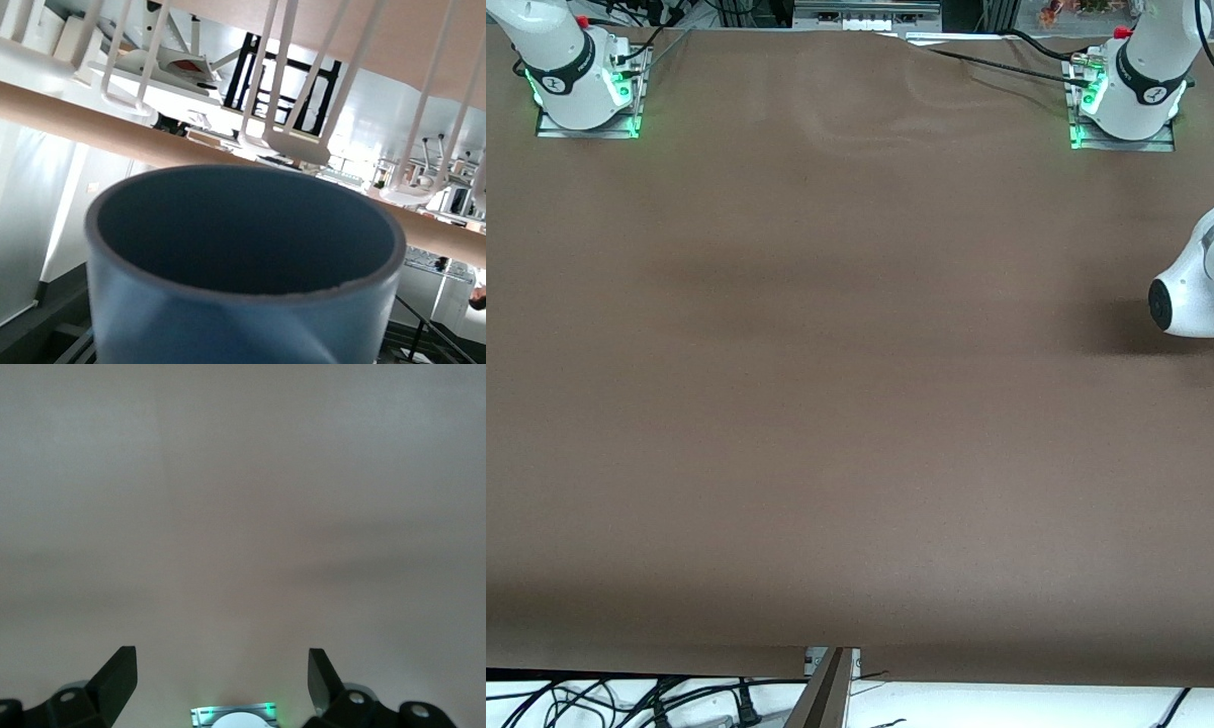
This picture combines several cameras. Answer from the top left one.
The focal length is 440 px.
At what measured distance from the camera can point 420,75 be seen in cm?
50.2

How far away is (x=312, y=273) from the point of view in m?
0.132

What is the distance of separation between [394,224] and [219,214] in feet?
0.169

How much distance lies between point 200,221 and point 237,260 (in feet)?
0.062

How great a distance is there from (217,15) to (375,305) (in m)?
0.506

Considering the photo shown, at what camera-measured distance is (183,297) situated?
0.234 ft

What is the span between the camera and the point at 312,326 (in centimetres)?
7.3

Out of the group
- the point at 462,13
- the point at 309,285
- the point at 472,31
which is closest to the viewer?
the point at 309,285

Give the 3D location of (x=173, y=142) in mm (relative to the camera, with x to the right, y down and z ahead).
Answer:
(-26, -15, 166)

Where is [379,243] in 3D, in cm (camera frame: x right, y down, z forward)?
(3.3, 1.5, 10.5)

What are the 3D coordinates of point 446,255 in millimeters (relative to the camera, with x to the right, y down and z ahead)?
(82, 30, 172)

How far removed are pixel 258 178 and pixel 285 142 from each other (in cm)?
3.8

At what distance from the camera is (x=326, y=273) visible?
0.420 feet

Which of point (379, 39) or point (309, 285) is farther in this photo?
point (379, 39)

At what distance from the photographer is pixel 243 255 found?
137 millimetres

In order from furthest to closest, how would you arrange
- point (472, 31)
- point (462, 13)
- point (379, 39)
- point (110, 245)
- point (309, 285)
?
point (379, 39) > point (472, 31) > point (462, 13) > point (309, 285) > point (110, 245)

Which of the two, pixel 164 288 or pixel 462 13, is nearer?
pixel 164 288

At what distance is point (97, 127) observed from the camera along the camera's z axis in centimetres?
16.3

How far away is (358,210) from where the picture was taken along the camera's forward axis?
0.114 m

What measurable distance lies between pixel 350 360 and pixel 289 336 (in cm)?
1.8

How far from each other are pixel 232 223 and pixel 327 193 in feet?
0.098

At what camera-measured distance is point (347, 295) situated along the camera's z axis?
2.89 inches

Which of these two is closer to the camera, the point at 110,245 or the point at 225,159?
the point at 110,245
